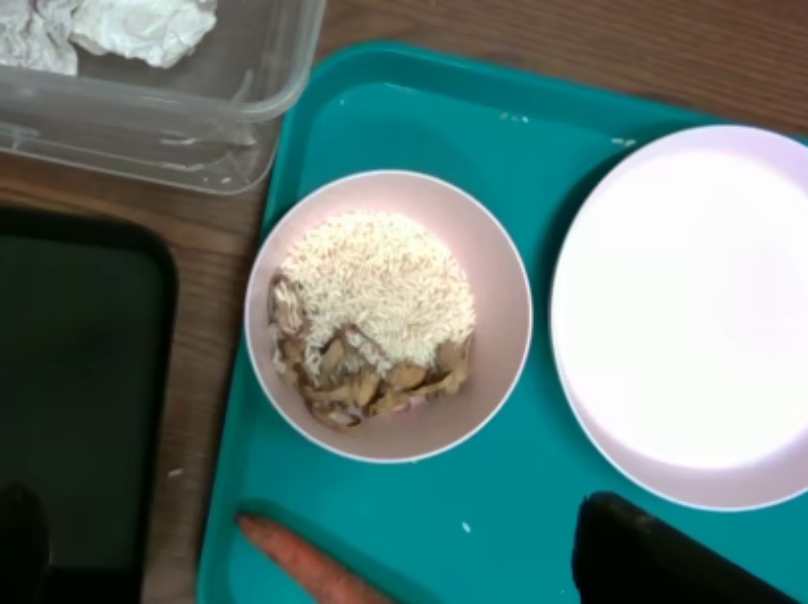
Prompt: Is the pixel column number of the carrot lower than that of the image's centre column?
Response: yes

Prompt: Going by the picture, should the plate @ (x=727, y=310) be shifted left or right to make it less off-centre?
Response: left

